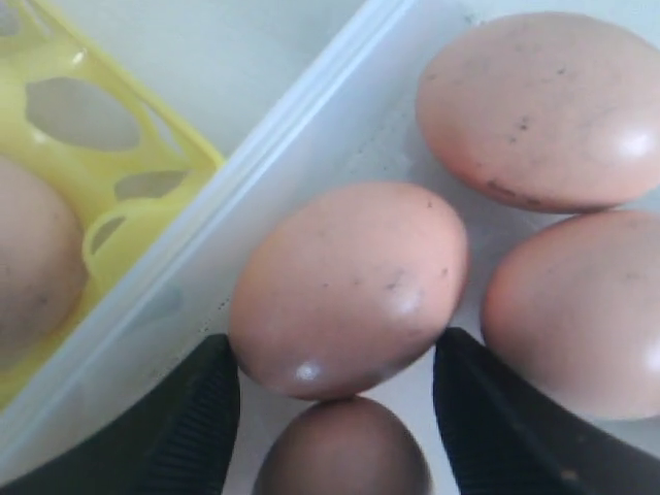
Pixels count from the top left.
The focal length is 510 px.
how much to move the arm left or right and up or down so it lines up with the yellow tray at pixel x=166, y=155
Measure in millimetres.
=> left 44 mm / up 44 mm
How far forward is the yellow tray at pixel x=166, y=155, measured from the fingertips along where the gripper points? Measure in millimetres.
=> approx. 33 mm
